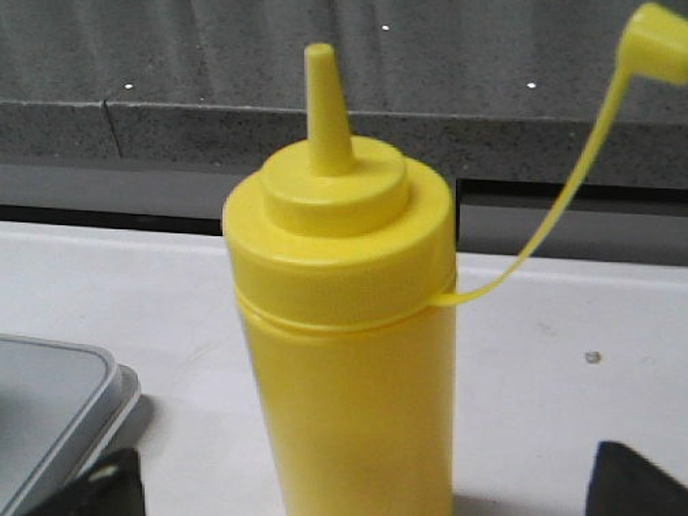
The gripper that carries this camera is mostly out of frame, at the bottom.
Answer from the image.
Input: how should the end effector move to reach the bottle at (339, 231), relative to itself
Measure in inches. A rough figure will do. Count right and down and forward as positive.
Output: [+0, -1, +2]
